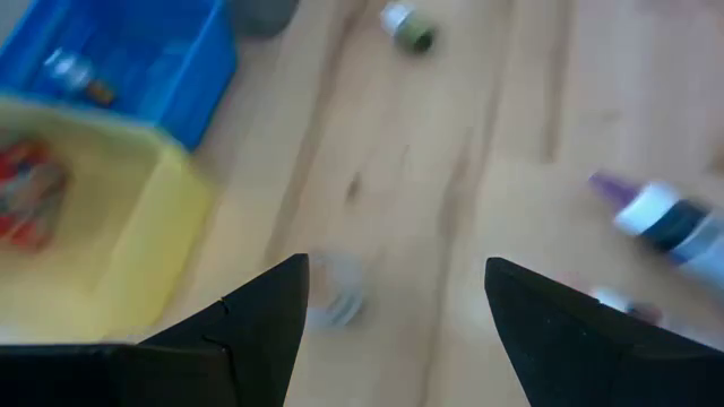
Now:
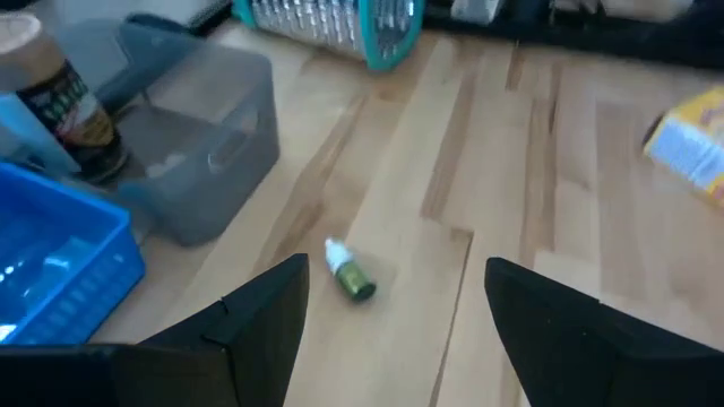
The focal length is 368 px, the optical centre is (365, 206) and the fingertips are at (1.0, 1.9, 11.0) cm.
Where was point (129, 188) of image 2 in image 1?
out of view
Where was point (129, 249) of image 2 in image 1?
[224, 36]
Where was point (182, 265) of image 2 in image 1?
[262, 56]
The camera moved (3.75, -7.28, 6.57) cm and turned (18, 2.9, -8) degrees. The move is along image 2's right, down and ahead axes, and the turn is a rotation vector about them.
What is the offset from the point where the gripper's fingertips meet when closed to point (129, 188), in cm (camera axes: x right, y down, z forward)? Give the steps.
Same point in image 1: out of view, so can't triangulate
Depth ~ 20.9 cm
Right of the camera ~ -13.6 cm
Down from the camera ~ -1.1 cm
Offset = (right, down, depth) - fingertips = (-13.6, -1.1, 20.9) - (1.0, 1.9, 11.0) = (-14.6, -3.0, 9.9) cm
Between the fingers? no
